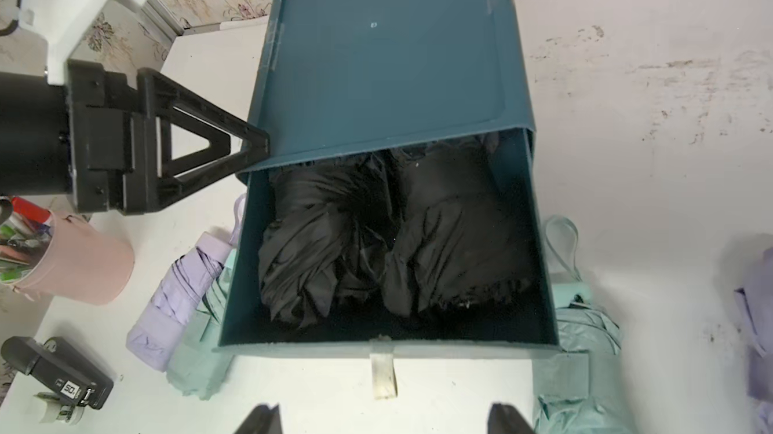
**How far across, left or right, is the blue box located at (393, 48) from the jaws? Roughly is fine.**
For the blue box located at (393, 48): 1 cm to the right.

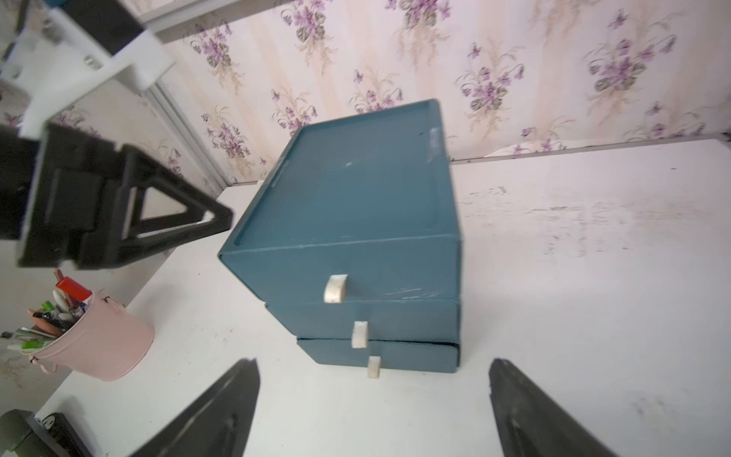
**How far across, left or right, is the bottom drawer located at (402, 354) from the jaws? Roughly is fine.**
For the bottom drawer located at (402, 354): 4 cm to the right.

